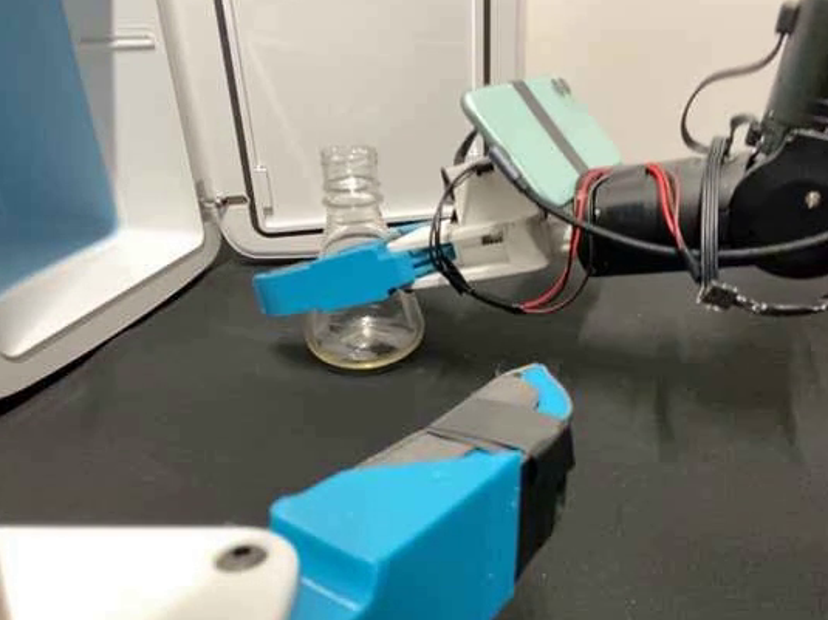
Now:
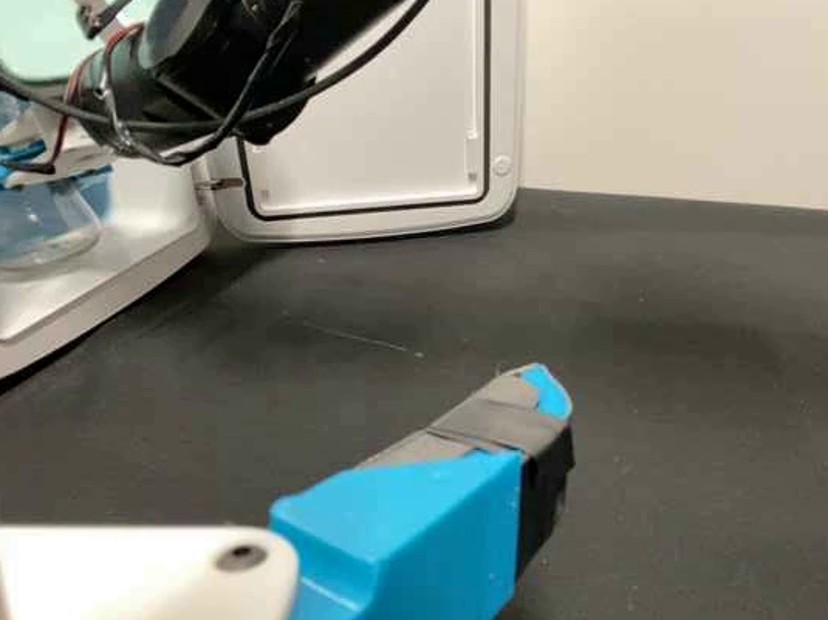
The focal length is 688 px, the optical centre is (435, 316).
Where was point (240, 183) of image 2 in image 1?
[244, 200]
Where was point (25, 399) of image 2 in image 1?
[33, 415]
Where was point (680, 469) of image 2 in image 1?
[679, 482]
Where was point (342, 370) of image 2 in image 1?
[345, 384]
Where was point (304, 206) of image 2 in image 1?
[307, 223]
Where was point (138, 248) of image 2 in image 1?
[144, 265]
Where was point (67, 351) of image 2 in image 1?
[75, 367]
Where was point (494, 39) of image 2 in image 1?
[495, 57]
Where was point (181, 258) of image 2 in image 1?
[188, 274]
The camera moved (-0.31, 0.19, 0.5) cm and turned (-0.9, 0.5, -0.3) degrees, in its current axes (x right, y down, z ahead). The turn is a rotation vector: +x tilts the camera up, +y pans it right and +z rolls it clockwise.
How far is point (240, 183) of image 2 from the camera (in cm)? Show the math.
Match in image 1: (244, 200)
Lens distortion: small
Corrected for the turn = (244, 200) rotated by (0.9, -0.5, 0.3) degrees = (238, 188)
Shift in y = 188 - 183 = 5 px, too small to triangulate
Depth by eye ≈ 59.0 cm
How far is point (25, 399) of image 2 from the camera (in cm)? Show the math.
Match in image 1: (33, 415)
Lens distortion: small
Corrected for the turn = (33, 415) rotated by (0.9, -0.5, 0.3) degrees = (25, 402)
Shift in y = 402 - 399 = 3 px, too small to triangulate
Depth by eye ≈ 41.5 cm
